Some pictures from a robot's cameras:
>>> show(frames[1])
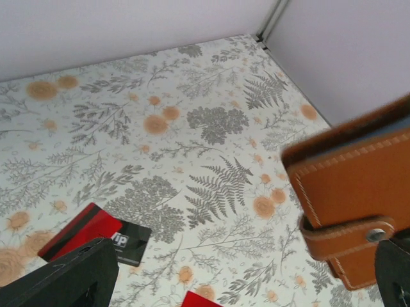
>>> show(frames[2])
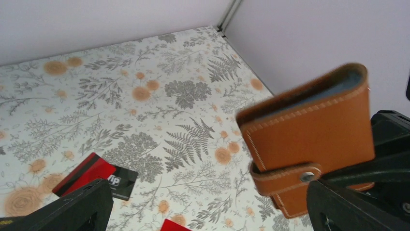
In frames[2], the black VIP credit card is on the left.
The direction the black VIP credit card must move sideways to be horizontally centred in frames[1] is right.
